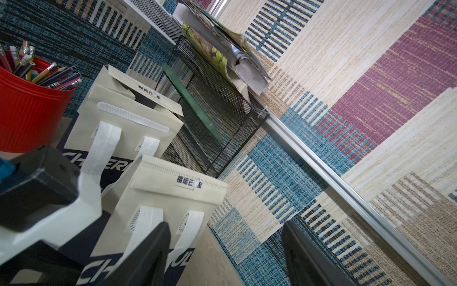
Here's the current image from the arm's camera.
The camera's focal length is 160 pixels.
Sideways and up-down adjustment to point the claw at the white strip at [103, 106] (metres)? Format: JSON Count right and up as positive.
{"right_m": -0.147, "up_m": 0.037}
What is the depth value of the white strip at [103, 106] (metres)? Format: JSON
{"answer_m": 0.191}
